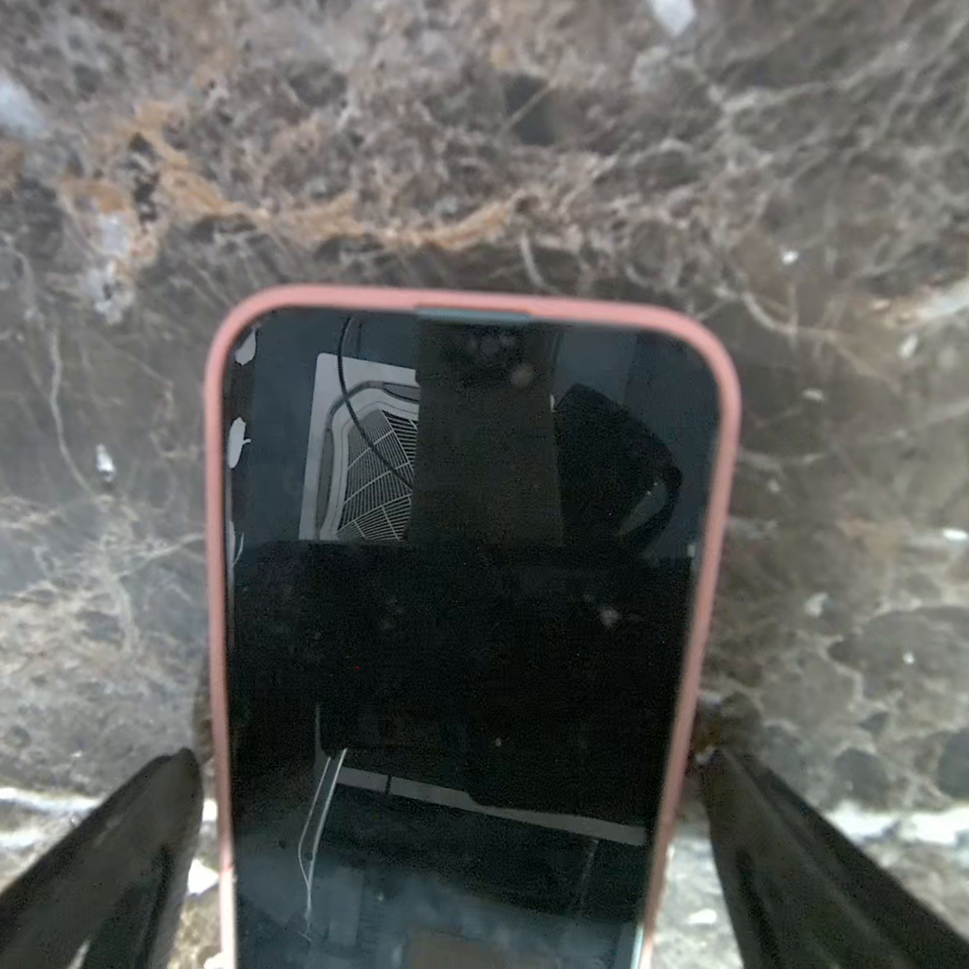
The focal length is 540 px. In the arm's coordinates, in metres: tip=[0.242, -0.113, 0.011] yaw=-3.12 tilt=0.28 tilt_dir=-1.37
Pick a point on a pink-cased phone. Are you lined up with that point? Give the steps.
Pink-cased phone: pixel (461, 588)
Going straight down, the gripper lands at: (449, 773)
Offset right in the image ≈ 0.002 m
Offset up in the image ≈ 0.032 m
Image right, in the arm's axes = (cos(yaw), sin(yaw)) = (cos(-3.12), sin(-3.12)) = (-1.000, -0.022)
Image up, in the arm's axes = (-sin(yaw), cos(yaw)) = (0.022, -1.000)
Move = offset right × image right + offset up × image up = 0.002 × (-1.000, -0.022) + 0.032 × (0.022, -1.000) = (-0.001, -0.032) m
Goal = tip + move = (0.242, -0.113) + (-0.001, -0.032) = (0.241, -0.145) m
Distance to move = √((-0.001)² + (-0.032)²) = 0.032 m
Lined up (within 0.02 m)? 0.032 ≥ 0.02, so no
